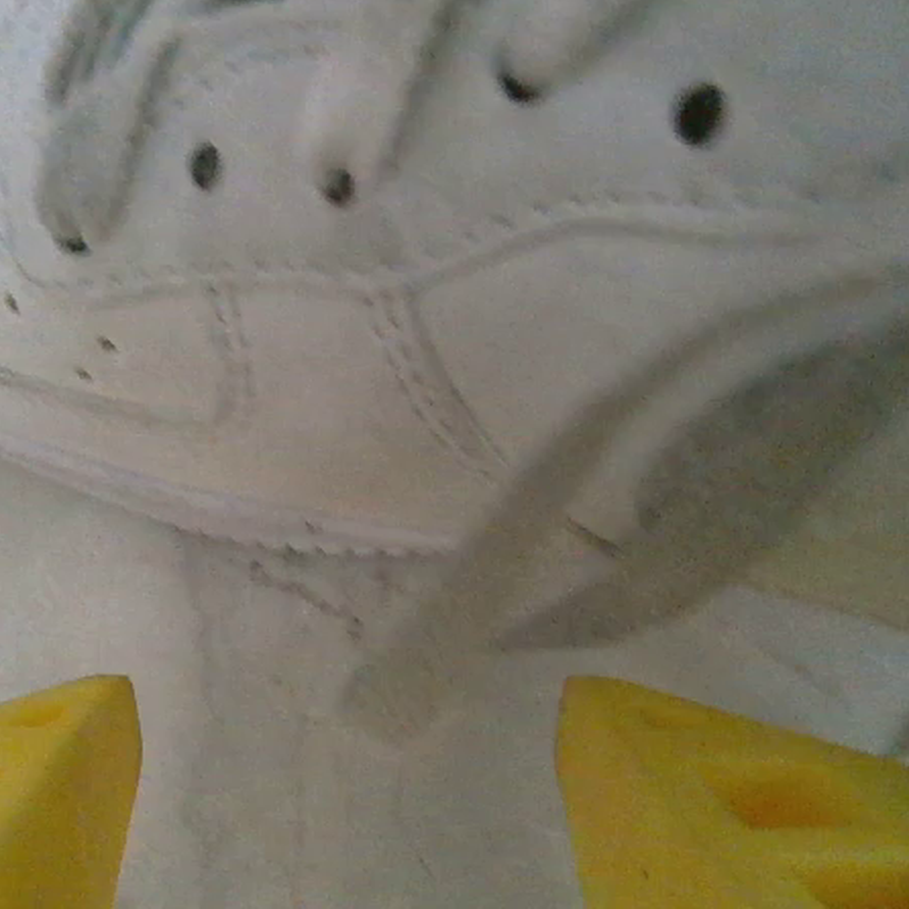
The hand-frame displacement from the fingertips to the shoe at (265,235) is 7 mm to the left, 57 mm up and 1 mm back.
